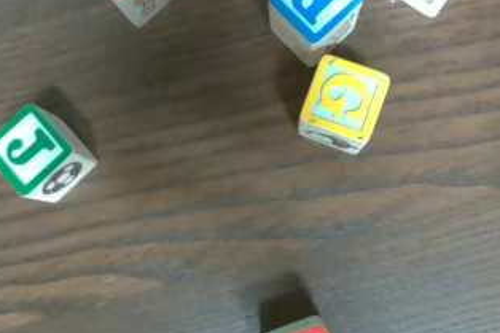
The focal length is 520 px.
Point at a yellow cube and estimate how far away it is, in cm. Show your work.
Location: (346, 97)
Endpoints: (310, 93), (377, 117)
Apparent size = sqrt((377 - 310)**2 + (117 - 93)**2) = 71 px
Actual size ~ 2.9 cm
Depth = focal length * actual size / apparent size = 520 * 2.9 / 71 = 21.2 cm
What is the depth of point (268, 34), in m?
0.245
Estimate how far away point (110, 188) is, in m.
0.247
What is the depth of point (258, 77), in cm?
24.5
